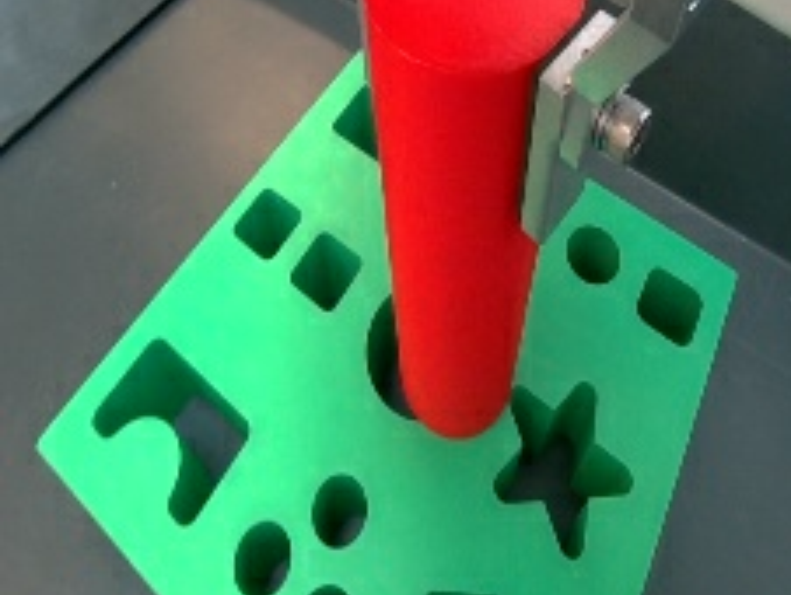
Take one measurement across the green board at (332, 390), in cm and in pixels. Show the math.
Physical size ≈ 23.0 cm
Opposite edges: (156, 298), (648, 557)
Size in the image = √((648 - 156)² + (557 - 298)²) = 556 px
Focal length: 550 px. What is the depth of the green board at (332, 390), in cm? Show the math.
Depth = focal length · physical size / size in the image = 550 · 23.0 / 556 = 22.8 cm
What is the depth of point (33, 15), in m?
0.370
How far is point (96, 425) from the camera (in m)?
0.232
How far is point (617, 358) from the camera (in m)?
0.245
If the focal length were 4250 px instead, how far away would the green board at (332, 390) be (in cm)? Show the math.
Depth = focal length · physical size / size in the image = 4250 · 23.0 / 556 = 175.8 cm
